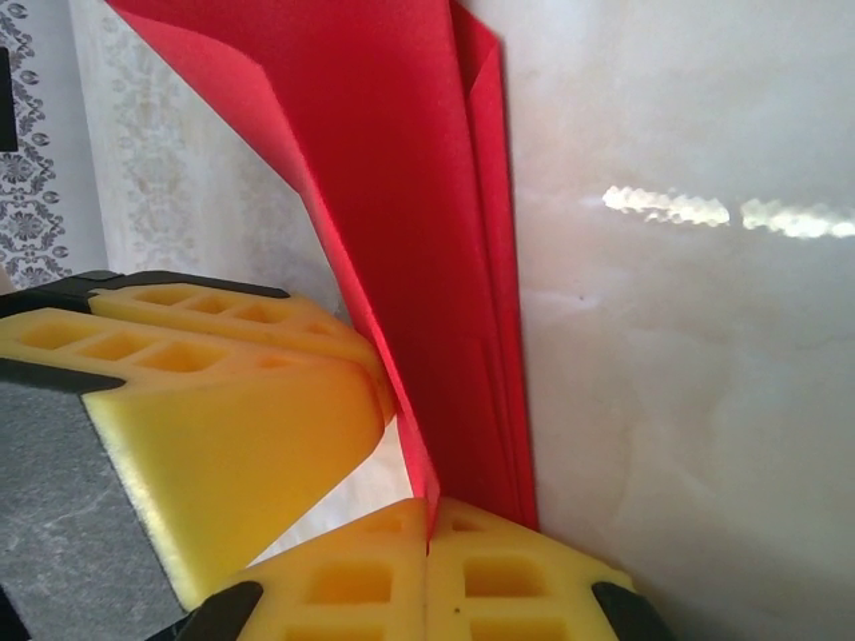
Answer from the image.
[request] Relative to the gripper's current aim, how far over and up or down is the red paper seen at (x=369, y=99)?
[reply] Left: 0.3 inches; up: 2.7 inches.
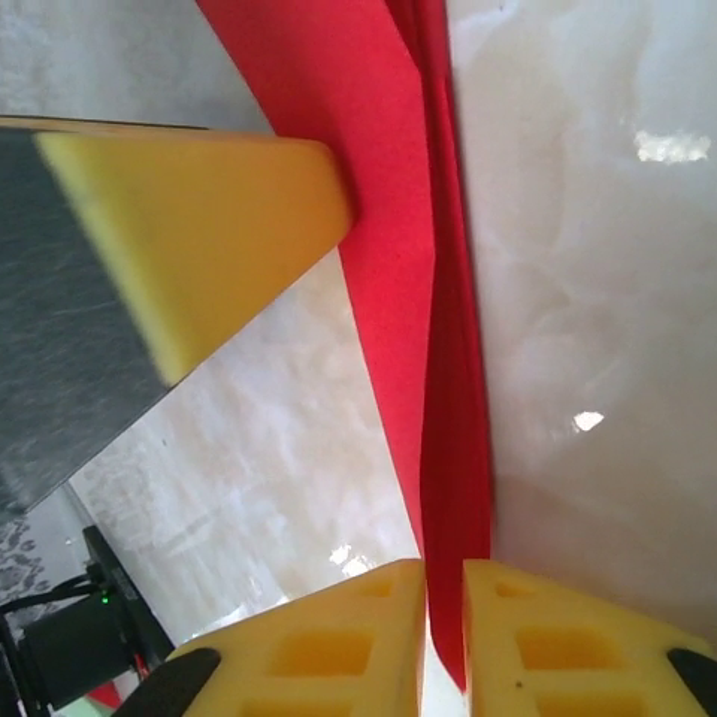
[request] Relative to the gripper's current aim, how far over and up or down is the red paper seen at (x=344, y=73)?
[reply] Left: 0.6 inches; up: 2.9 inches.
